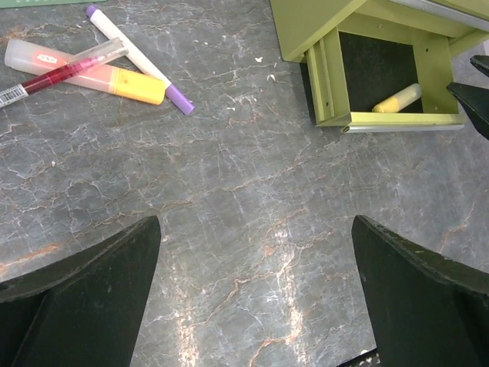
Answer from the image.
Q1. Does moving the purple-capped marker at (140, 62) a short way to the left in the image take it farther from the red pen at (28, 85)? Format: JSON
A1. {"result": "no"}

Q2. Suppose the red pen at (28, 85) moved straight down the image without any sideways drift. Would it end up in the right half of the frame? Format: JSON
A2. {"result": "no"}

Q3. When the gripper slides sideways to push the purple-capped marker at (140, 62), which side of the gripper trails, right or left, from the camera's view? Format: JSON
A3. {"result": "right"}

